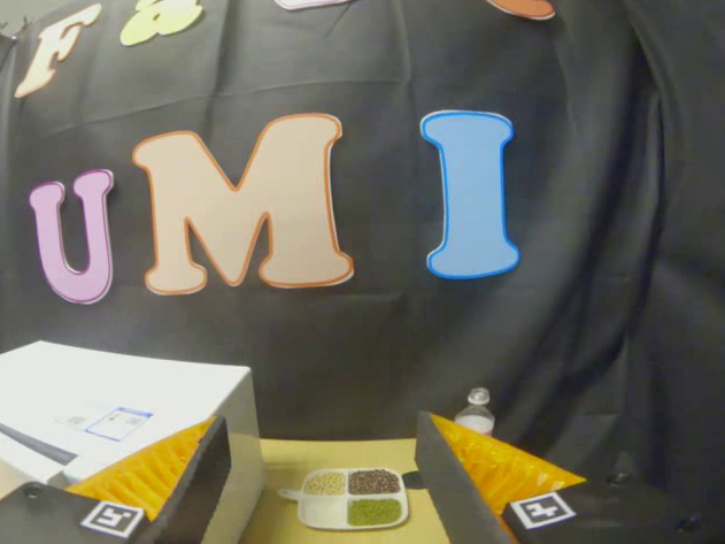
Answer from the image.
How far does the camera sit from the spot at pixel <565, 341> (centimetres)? About 62.0 centimetres
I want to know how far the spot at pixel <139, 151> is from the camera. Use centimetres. About 55.5 centimetres
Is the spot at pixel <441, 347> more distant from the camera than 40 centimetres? Yes
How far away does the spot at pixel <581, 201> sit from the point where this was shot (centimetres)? About 55.3 centimetres
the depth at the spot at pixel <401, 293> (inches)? About 23.5 inches
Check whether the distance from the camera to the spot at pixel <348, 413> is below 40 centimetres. No
